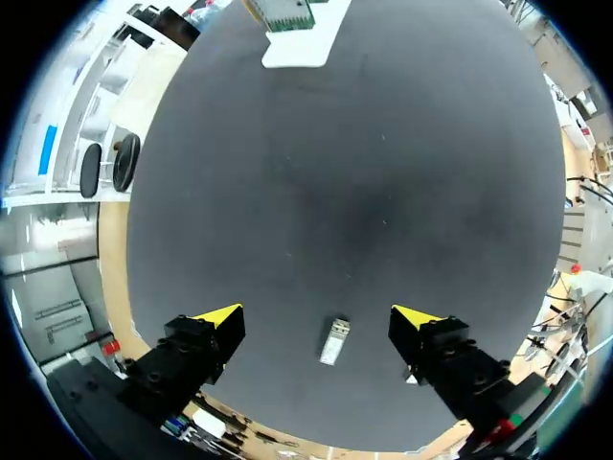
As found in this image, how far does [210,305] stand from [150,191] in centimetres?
20.1

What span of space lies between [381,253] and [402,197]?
5.3 cm

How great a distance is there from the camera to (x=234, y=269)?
20.3 centimetres

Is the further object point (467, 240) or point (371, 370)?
point (371, 370)

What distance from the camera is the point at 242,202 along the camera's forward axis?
0.642 feet

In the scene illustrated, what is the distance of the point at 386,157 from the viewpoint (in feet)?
0.539

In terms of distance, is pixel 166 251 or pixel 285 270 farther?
pixel 166 251

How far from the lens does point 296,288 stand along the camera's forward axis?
0.189m

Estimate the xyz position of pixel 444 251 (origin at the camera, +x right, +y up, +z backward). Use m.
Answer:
(0.119, -0.016, -0.158)

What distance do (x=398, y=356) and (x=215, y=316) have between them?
185 millimetres

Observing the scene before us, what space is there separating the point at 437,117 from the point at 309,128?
0.131 m

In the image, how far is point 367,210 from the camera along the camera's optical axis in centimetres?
17.1

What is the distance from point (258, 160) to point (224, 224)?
7.7cm

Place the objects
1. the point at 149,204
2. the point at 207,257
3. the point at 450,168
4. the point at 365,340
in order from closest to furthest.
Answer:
the point at 450,168 → the point at 365,340 → the point at 207,257 → the point at 149,204

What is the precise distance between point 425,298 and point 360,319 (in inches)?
2.60

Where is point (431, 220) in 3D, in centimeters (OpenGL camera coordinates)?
(10.4, 1.2, -15.9)

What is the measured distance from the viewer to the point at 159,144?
0.224 m

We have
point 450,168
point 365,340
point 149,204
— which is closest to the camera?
point 450,168

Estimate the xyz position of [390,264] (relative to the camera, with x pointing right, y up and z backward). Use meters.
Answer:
(0.066, -0.026, -0.170)

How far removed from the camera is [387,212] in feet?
0.550

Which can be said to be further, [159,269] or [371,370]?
[159,269]

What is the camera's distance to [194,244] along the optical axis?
0.213 metres

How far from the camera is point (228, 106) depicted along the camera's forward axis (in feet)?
0.639
